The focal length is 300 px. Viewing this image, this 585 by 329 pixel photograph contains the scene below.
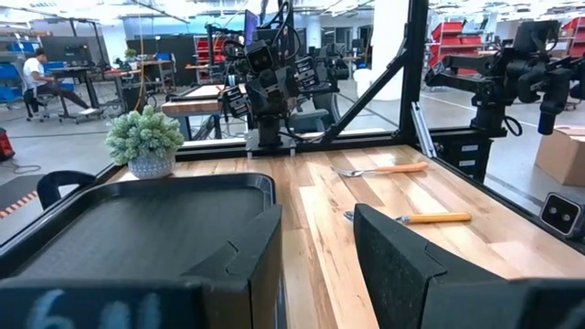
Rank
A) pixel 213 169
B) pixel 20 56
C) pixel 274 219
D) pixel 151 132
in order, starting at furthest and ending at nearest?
pixel 20 56 > pixel 213 169 > pixel 151 132 > pixel 274 219

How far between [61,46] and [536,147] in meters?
6.919

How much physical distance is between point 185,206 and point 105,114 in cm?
598.0

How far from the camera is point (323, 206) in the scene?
0.496 meters

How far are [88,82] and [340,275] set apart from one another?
6160 mm

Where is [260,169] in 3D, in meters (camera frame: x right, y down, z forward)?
(-0.078, 0.005, 0.669)

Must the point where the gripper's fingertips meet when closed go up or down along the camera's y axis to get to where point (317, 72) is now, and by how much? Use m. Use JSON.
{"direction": "up", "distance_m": 0.205}

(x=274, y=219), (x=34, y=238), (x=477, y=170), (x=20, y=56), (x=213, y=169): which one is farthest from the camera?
(x=20, y=56)

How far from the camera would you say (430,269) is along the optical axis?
62 millimetres

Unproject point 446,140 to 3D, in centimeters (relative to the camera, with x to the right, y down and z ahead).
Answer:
(40.9, -7.3, 79.2)

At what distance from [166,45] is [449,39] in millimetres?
4576

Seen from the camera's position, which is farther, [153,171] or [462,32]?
[462,32]

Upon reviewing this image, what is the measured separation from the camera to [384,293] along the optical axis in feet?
0.260

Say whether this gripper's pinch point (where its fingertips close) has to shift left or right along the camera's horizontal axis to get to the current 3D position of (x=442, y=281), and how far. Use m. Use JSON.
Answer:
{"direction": "right", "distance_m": 0.019}

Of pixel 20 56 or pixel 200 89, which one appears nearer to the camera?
pixel 200 89

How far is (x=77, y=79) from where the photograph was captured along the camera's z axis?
5084 mm

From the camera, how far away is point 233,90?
0.579m

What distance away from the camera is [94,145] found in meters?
4.001

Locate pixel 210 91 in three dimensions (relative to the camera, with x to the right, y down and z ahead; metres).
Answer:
(-0.603, -0.543, 2.126)

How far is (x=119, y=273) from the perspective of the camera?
34.9 centimetres

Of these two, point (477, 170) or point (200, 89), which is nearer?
point (477, 170)

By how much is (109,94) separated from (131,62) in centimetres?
82.5

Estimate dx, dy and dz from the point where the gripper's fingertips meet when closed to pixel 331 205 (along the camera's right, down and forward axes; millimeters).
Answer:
(52, 45, 392)

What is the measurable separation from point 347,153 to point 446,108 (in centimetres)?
470.6

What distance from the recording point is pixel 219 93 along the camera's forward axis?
6.313 ft

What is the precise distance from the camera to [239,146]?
0.801 m

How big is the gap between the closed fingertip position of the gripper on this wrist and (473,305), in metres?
0.066
